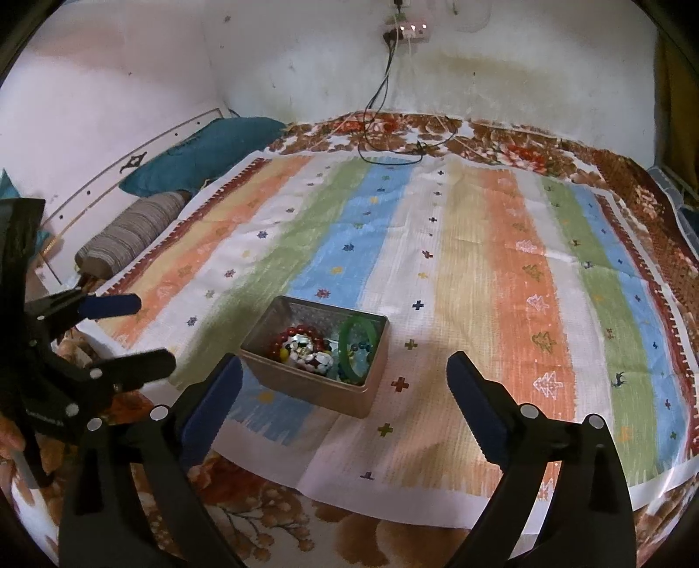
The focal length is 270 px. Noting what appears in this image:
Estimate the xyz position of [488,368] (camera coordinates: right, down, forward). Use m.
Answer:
(0.165, 0.098, 0.278)

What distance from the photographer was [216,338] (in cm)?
35.3

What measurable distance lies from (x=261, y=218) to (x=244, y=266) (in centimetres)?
17.1

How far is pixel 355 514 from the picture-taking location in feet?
0.54

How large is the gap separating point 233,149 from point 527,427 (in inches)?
43.15

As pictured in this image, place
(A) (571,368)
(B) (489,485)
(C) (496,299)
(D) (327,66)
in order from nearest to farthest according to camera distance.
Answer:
(B) (489,485), (A) (571,368), (C) (496,299), (D) (327,66)

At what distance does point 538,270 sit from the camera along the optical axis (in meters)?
0.38

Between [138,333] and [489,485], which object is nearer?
[489,485]

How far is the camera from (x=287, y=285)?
424 millimetres

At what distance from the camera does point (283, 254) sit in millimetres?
482

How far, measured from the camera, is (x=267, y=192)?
2.268 ft

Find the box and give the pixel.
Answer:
[314, 372]

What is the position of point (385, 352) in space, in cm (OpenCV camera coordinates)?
(4.2, 7.6, 29.8)

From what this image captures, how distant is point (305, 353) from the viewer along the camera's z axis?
32.2 centimetres

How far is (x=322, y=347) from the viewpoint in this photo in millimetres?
331

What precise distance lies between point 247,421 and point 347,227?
389 mm

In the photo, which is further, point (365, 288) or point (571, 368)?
point (365, 288)

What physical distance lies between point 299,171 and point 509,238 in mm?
615
